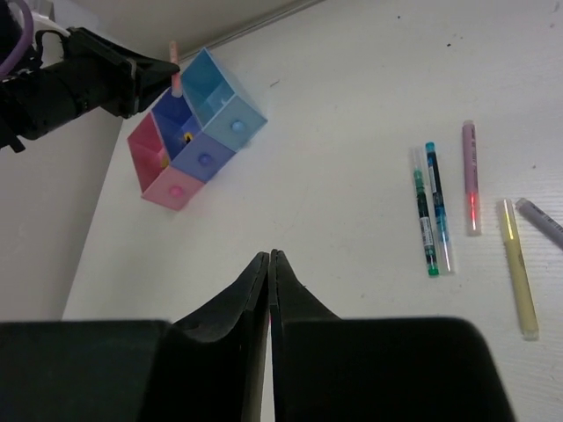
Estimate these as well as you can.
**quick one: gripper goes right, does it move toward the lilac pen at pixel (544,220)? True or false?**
true

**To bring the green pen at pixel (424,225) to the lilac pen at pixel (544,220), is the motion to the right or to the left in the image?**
right

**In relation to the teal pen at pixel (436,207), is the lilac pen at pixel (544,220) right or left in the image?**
right

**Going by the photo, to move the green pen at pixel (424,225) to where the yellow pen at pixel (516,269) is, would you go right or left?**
right

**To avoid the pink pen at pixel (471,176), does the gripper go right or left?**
left

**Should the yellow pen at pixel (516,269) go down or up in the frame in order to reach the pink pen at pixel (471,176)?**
up

